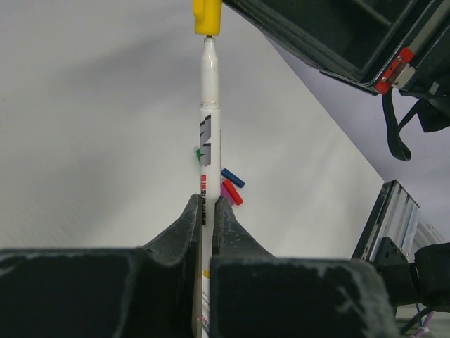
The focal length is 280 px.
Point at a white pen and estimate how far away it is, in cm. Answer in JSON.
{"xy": [209, 127], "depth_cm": 12.3}
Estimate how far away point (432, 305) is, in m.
0.40
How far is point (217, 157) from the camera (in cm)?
12.8
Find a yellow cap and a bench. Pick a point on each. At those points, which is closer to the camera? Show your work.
Yellow cap: at (207, 17), depth: about 11.0 cm
Bench: at (84, 141), depth: about 33.1 cm
Depths: 11.0 < 33.1
Closer: yellow cap
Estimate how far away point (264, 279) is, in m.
0.03
